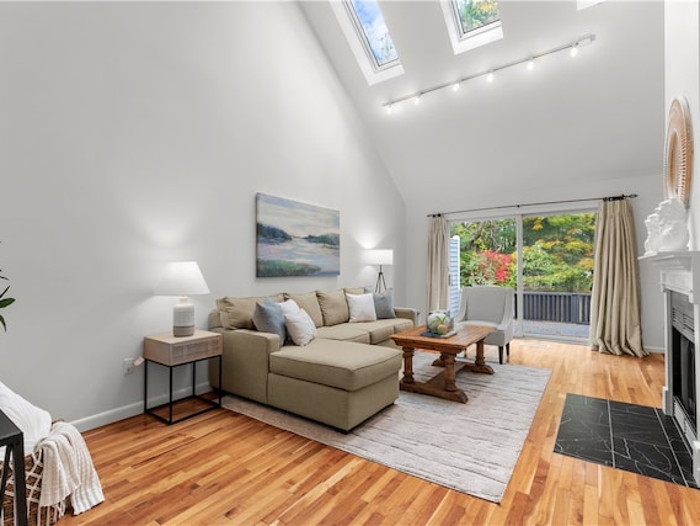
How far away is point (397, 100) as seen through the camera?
5.14 meters

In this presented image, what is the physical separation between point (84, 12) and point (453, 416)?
3.90m

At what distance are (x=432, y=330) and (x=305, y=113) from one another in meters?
2.96

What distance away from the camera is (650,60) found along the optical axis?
12.8ft

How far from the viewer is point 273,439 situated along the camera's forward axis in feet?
8.00

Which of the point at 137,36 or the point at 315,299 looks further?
the point at 315,299

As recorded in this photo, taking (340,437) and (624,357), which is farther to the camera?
(624,357)

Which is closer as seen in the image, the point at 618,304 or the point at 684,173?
the point at 684,173

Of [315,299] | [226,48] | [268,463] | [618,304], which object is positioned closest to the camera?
[268,463]

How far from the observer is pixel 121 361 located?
107 inches

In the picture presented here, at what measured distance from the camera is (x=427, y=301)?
6557 millimetres

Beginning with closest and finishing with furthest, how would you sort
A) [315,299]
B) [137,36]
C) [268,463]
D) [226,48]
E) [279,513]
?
1. [279,513]
2. [268,463]
3. [137,36]
4. [226,48]
5. [315,299]

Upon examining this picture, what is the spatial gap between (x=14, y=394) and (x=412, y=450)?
7.31 ft

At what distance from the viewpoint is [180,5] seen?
10.2 ft

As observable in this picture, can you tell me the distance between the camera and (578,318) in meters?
5.58

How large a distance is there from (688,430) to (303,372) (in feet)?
8.00

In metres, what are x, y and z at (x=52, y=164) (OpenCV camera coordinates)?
(-1.94, -0.64, 2.37)

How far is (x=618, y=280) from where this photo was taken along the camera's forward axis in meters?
5.03

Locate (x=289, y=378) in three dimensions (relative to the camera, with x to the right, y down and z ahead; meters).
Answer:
(-0.45, 0.85, 2.75)

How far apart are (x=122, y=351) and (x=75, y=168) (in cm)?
134

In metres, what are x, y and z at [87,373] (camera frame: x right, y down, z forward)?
(-1.83, 0.77, 2.54)

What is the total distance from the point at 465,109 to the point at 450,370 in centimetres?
342

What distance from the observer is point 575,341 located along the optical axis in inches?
218
